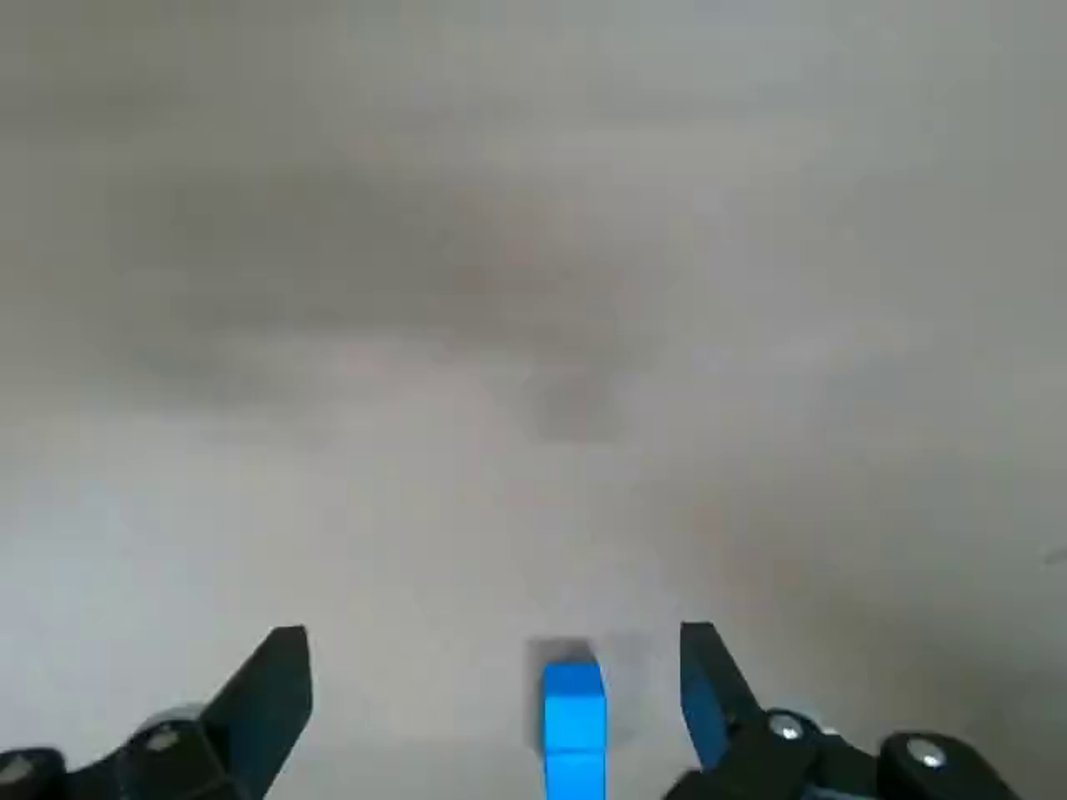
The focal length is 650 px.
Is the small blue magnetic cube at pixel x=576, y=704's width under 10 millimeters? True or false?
false
